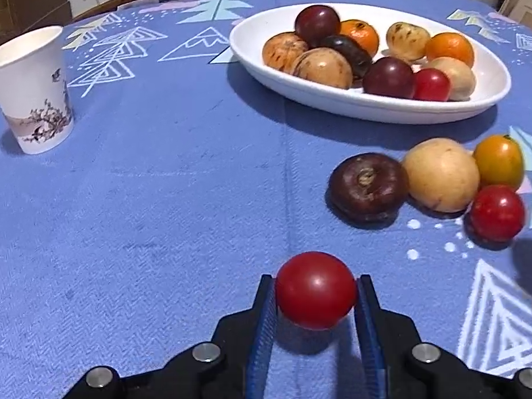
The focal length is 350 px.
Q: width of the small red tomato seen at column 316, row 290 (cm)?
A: 2.7
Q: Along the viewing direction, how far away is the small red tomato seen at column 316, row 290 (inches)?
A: 4.3
